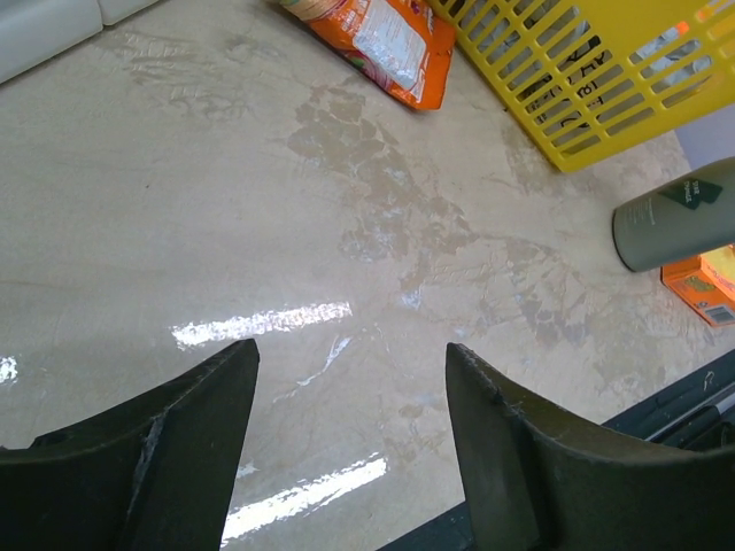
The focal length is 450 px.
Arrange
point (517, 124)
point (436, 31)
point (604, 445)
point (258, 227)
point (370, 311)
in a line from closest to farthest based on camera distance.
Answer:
point (604, 445), point (258, 227), point (370, 311), point (436, 31), point (517, 124)

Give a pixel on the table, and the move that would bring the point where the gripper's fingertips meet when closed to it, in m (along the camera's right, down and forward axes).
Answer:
[172, 229], offset (-0.108, -0.053, 0.108)

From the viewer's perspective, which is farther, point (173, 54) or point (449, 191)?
point (449, 191)

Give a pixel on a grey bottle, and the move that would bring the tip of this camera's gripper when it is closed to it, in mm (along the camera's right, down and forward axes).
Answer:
(678, 212), offset (296, -87, 272)

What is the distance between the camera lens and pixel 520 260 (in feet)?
1.295

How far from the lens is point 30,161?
9.08 inches

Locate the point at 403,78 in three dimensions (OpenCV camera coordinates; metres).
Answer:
(0.023, -0.164, 0.364)

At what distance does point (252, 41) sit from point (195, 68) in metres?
0.053

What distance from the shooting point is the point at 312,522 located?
0.245m

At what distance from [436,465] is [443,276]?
136 millimetres

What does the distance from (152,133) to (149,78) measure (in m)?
0.039

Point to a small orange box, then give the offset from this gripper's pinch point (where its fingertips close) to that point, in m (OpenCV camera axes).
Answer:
[703, 287], offset (0.369, -0.015, 0.337)

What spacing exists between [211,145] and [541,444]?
0.274 m

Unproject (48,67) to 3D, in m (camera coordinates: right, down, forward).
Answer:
(-0.183, -0.119, 0.249)

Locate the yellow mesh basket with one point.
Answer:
(574, 92)

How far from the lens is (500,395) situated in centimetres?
9.6

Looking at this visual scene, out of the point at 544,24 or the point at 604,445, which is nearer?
the point at 604,445

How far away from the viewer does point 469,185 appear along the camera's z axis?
39.1cm

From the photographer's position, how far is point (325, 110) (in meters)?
0.337

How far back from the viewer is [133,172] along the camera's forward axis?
0.255 m

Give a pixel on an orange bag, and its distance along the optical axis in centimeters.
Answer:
(379, 40), 34.9 centimeters

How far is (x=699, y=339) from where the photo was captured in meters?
0.507
